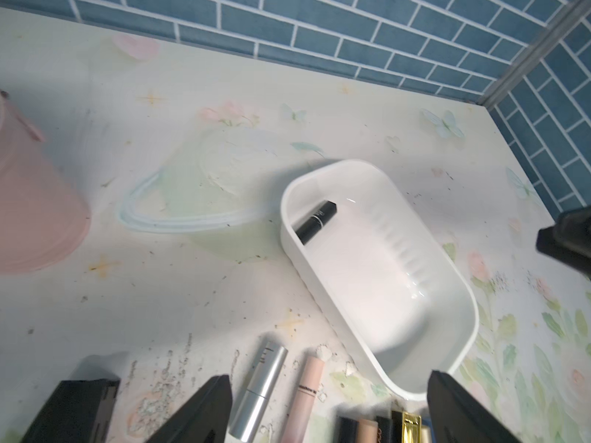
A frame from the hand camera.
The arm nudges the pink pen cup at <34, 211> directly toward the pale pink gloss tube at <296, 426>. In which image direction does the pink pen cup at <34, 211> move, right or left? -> right
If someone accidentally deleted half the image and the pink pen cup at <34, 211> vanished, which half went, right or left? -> left
